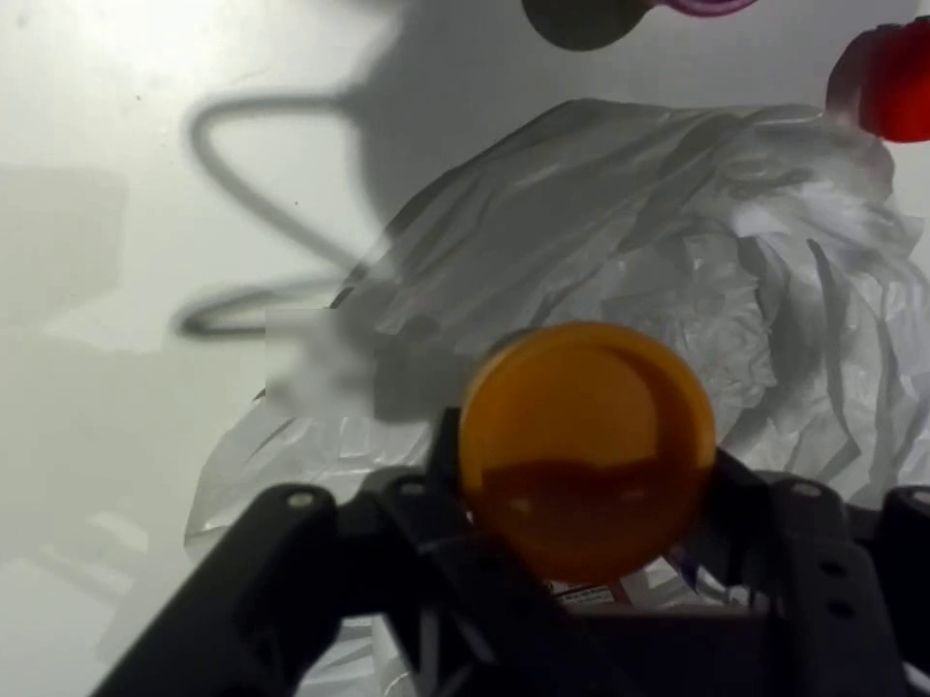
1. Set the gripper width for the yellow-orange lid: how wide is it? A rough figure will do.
50 millimeters
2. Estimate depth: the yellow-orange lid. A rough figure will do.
138 millimeters
